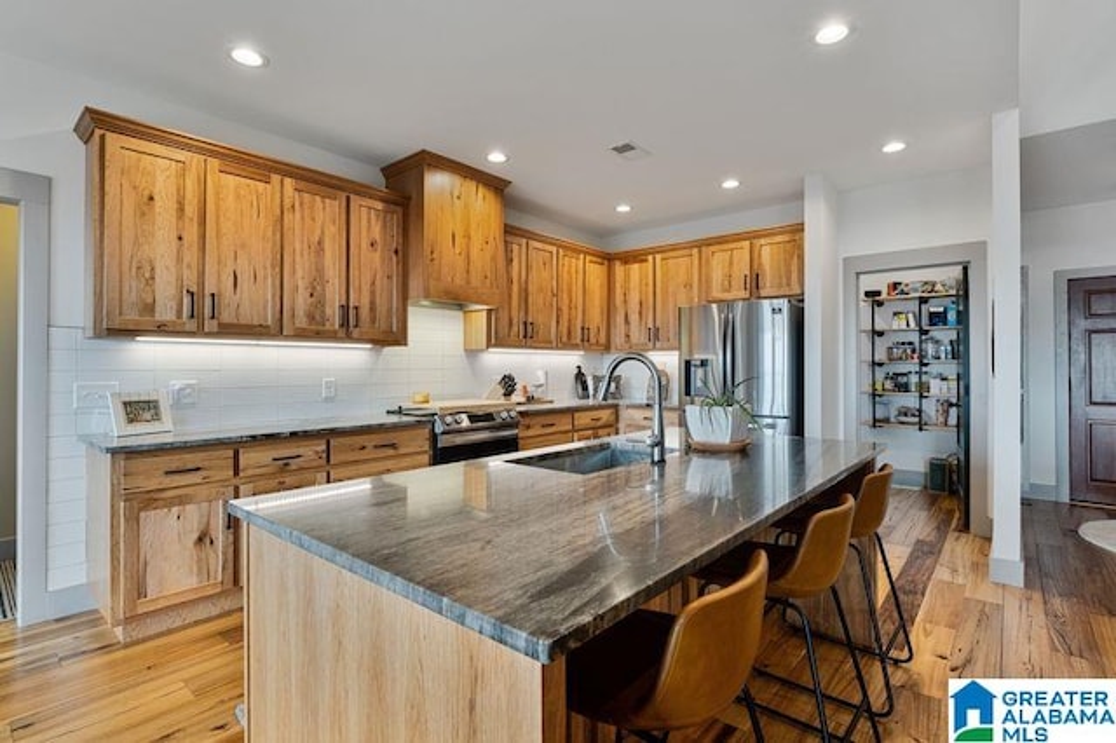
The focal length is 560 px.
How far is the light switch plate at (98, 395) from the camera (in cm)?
276.8
